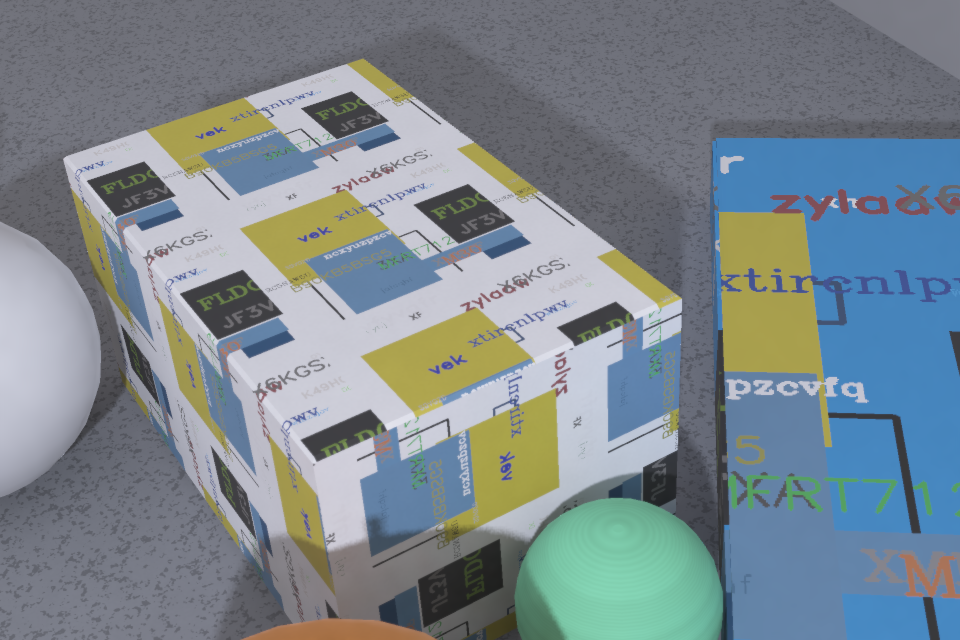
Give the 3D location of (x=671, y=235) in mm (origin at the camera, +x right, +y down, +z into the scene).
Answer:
(54, -24, 416)

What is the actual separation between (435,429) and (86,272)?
19.3cm

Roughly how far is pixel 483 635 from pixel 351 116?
0.408 feet

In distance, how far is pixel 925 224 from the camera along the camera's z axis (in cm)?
37.3

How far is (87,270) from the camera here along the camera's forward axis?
0.419 m

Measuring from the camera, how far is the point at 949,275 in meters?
0.355

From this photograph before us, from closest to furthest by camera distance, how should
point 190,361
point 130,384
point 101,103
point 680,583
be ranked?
1. point 680,583
2. point 190,361
3. point 130,384
4. point 101,103

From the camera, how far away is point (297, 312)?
0.281 meters

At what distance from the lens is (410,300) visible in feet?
0.925

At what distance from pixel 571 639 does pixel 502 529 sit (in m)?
0.029

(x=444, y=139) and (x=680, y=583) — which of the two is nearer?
(x=680, y=583)

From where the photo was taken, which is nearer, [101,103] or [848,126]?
[848,126]

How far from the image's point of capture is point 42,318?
315mm

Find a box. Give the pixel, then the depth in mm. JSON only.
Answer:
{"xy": [376, 346], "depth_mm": 271}

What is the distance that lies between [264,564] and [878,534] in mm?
126

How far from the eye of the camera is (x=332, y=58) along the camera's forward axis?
20.37 inches

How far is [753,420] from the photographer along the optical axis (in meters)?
0.317

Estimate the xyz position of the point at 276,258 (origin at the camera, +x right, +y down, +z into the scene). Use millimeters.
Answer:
(-41, -12, 296)
